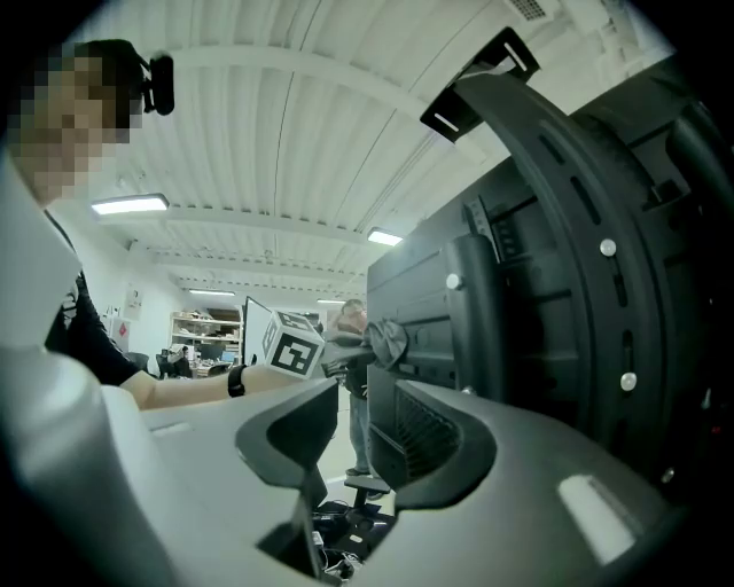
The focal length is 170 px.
Work out how far the spot at (401, 169) is from the camera's viewpoint. Give it in feet. Tell me briefly.
Answer: Depth: 4.7 feet.
Say the depth of the spot at (462, 155). Give it in feet. Tell me briefly.
Answer: The spot at (462, 155) sits about 3.9 feet away.
Range to the spot at (250, 271), in feet? Tell me briefly.
Answer: It's 10.0 feet away.
